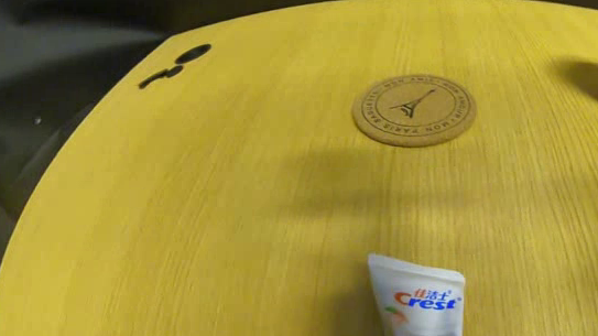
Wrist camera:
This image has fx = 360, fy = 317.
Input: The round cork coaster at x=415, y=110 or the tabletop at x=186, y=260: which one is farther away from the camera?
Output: The round cork coaster is deeper.
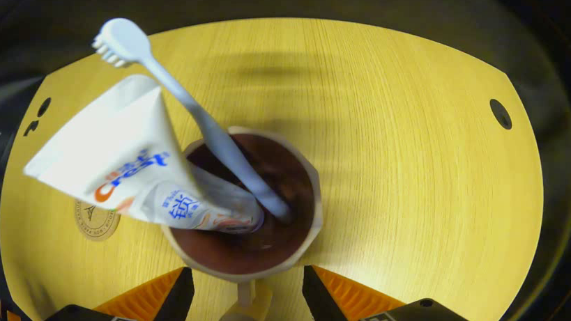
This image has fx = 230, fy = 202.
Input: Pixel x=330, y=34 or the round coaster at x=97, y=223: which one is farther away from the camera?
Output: Pixel x=330, y=34 is deeper.
